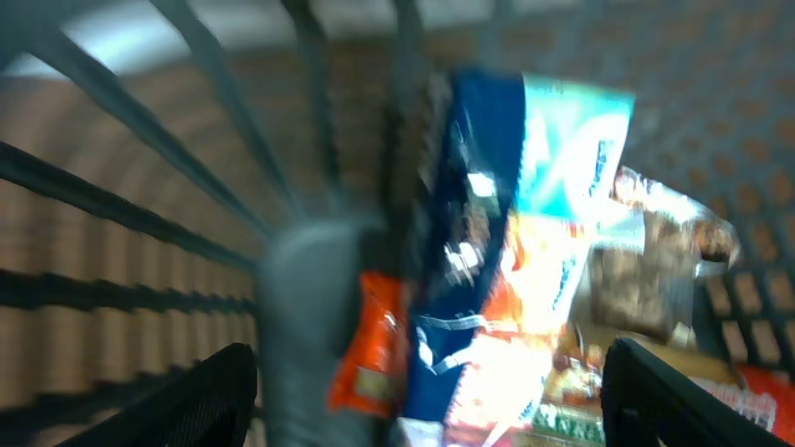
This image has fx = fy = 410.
Question: In the tool frame, what's the up-or-down component of the offset to the red-orange packet seen at (370, 373) from the tool axis, in metres? Format: JSON Use signs: + is up.
Answer: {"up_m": -0.119}

Question: Tell me which way, left or right, the TCP should go for the red-orange packet seen at (370, 373). Format: JSON
Answer: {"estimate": "left"}

Question: How far does the camera sit from the red-orange packet seen at (370, 373), in metres? Format: JSON
Answer: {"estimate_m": 0.247}

